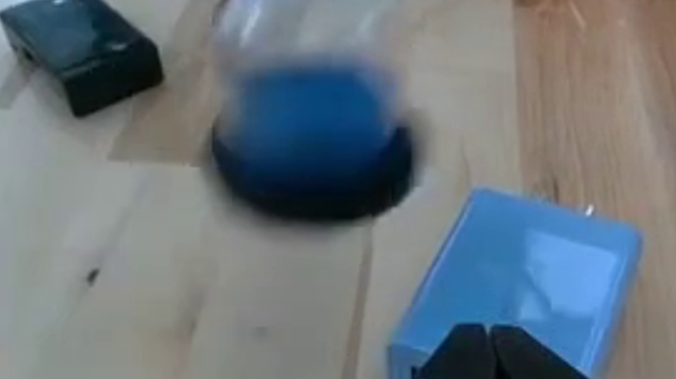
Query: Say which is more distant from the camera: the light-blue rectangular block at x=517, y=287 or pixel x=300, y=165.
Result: Probably the light-blue rectangular block at x=517, y=287.
